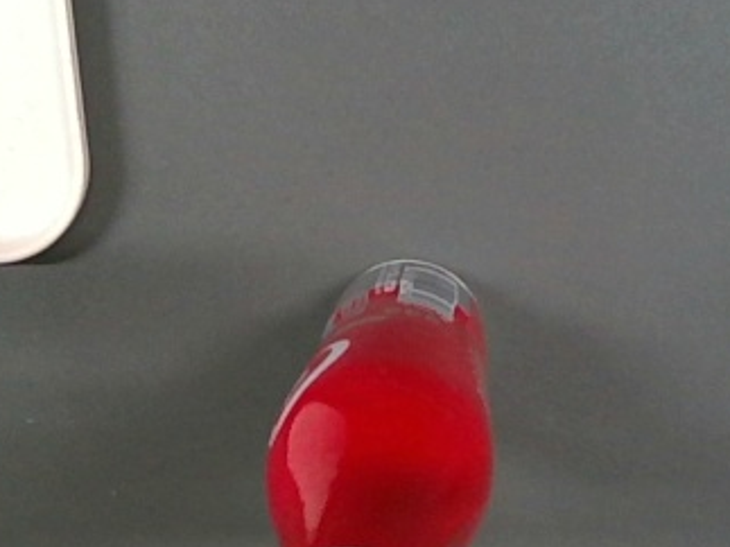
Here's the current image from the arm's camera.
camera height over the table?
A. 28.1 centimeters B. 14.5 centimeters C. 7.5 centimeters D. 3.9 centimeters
A
